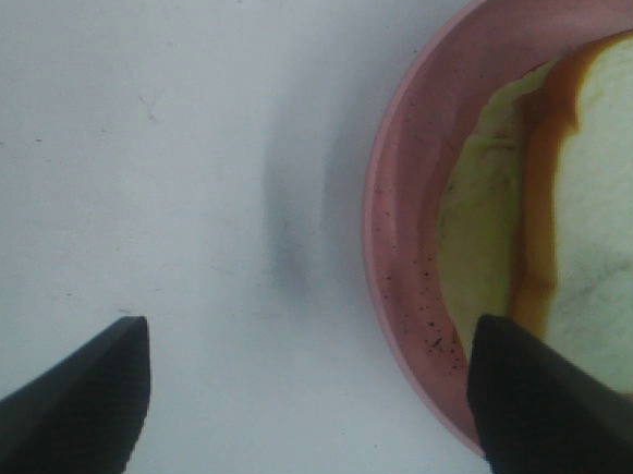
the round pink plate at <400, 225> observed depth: 22.8 centimeters
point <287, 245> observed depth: 23.6 centimeters
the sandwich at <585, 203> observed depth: 19.1 centimeters
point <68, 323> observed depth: 22.8 centimeters
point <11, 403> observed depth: 8.1 centimeters
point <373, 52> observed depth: 23.6 centimeters
